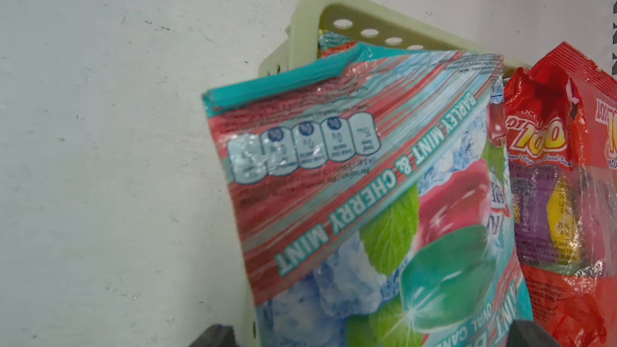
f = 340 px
To face the pale-green basket at (314,10) head-on, the hand should translate 1.4 cm to the left and 7.1 cm up.
The distance from the fingertips to the red bag at (578,190) is 14.2 cm.
